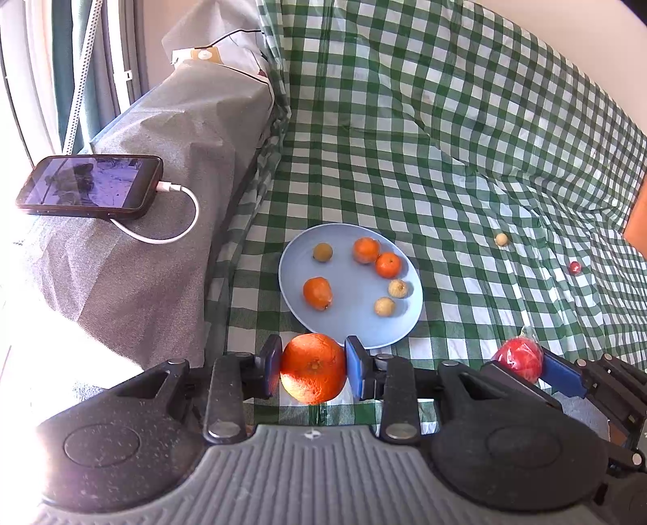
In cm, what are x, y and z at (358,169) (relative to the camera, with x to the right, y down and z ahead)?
(8.6, -19.9, 57.0)

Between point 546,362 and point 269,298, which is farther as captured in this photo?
point 269,298

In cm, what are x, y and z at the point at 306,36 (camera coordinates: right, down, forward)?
(-1.7, -49.7, 49.9)

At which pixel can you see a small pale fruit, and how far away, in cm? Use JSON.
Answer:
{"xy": [502, 239], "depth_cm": 51.2}

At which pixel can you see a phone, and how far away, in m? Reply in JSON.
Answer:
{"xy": [89, 186], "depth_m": 0.206}

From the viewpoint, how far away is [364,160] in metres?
0.59

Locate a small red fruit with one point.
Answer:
[574, 267]

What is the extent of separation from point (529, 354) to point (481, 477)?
0.12m

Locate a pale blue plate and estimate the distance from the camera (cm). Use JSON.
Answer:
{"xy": [348, 323], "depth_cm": 36.3}

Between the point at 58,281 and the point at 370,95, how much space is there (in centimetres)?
65.2

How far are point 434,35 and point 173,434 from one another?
0.76 metres

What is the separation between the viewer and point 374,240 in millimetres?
412

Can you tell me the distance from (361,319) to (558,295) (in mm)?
443

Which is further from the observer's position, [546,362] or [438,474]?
[546,362]

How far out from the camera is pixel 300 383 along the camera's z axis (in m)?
0.13

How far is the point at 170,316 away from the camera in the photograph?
0.24m

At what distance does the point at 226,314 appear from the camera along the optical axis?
0.33 meters

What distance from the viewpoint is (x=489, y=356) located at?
369 mm

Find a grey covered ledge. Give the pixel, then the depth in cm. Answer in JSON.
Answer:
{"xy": [162, 263], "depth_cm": 23.3}

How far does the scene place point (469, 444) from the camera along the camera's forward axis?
0.163 ft

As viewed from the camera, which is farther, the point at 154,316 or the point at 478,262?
the point at 478,262

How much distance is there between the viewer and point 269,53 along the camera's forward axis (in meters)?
0.50
